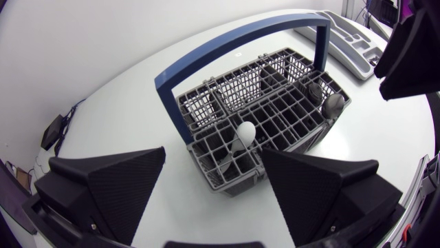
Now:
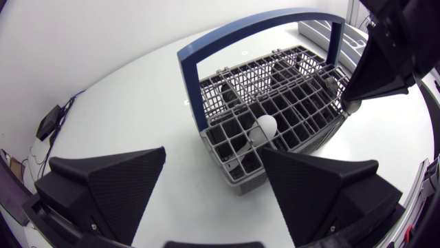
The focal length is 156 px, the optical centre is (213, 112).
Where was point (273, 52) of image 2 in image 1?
[259, 57]
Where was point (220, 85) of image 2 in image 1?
[207, 94]
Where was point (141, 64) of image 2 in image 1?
[138, 70]
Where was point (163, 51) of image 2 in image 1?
[159, 56]
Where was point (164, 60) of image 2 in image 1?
[160, 65]
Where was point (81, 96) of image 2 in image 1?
[82, 105]
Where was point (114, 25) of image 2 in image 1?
[109, 34]
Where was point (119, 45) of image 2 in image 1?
[115, 52]
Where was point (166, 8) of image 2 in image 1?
[158, 14]
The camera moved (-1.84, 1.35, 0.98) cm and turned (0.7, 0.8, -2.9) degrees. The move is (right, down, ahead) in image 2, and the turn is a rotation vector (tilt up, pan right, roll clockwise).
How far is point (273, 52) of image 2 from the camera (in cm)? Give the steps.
Same point in image 1: (259, 57)
Lens distortion: too large to triangulate
Estimated depth ≈ 23.1 cm
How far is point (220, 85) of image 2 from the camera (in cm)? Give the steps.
Same point in image 1: (207, 94)
Lens distortion: small
With the camera's turn undone = (207, 94) rotated by (-0.7, -0.8, 2.9) degrees = (206, 96)
Parallax in x = 206 - 220 = -14 px
Pixels from centre = 206 - 213 = -7 px
Depth = (focal length · move right - pixels from centre · move ahead) / parallax = (156 · (-1.84) - (-7) · 0.98) / (-14) = (-287.04 - (-6.86)) / (-14) = -280.18 / (-14) = 20.0 cm
